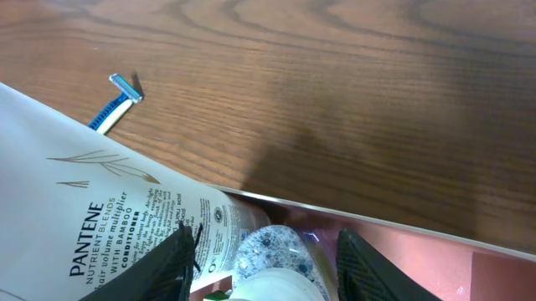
Work out where to send the fingers, relative to themselves, to reach the soap bottle near x=269, y=250. Use mm. Just the number. Count right and down and forward as positive. -> 2, 29, 28
